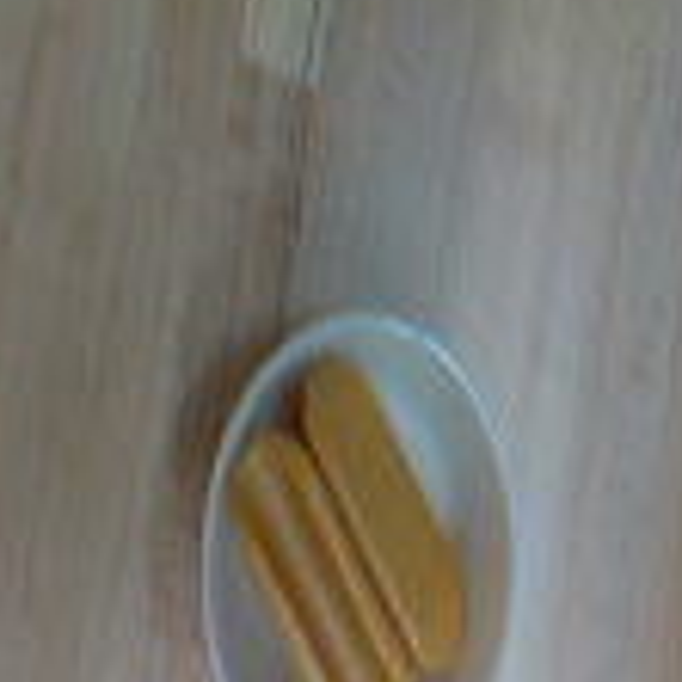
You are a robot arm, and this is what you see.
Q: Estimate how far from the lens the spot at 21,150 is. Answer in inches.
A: Roughly 11.0 in from the viewpoint.
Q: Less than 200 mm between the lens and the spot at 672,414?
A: No
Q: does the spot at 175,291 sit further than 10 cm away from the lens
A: Yes
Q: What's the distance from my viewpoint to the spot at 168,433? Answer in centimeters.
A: Close to 28.8 cm.
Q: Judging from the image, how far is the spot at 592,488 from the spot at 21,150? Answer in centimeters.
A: Straight line: 24.2 cm.
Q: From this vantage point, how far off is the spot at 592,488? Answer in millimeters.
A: Estimated at 310 mm.
